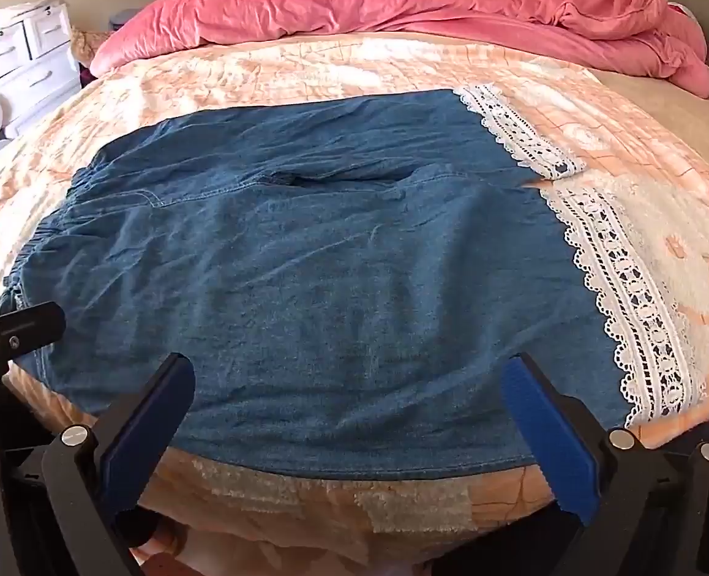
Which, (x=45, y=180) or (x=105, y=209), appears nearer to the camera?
(x=105, y=209)

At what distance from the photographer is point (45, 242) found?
0.762ft

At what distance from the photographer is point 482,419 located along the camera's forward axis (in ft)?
0.559

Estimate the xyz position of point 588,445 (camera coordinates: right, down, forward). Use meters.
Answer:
(0.051, 0.035, 0.066)

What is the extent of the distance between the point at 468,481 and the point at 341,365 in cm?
9.2

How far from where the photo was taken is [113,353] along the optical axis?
19.6cm

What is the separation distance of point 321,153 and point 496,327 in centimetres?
22.2

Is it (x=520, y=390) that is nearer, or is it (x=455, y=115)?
(x=520, y=390)

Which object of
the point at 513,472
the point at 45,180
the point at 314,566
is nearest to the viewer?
the point at 513,472

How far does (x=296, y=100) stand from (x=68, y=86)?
4.937 feet

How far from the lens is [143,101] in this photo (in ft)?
1.530

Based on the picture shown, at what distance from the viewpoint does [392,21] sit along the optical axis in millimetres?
727

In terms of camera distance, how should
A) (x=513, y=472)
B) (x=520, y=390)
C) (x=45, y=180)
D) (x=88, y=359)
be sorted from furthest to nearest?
(x=45, y=180), (x=88, y=359), (x=513, y=472), (x=520, y=390)

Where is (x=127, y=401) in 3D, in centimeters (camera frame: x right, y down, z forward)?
(-5.5, 2.9, 7.7)

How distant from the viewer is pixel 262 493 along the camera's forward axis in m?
0.197

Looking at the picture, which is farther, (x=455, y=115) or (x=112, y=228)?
(x=455, y=115)

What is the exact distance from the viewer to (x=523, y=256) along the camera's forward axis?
22.6 cm

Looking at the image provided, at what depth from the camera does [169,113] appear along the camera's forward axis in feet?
1.428

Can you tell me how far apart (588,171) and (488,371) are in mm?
257

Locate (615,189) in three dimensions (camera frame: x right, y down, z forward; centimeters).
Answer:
(24.8, -8.7, 28.5)

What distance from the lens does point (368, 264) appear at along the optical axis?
22.7 centimetres

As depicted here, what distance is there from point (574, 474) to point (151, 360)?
0.693 feet

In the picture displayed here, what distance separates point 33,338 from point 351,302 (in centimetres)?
16.5
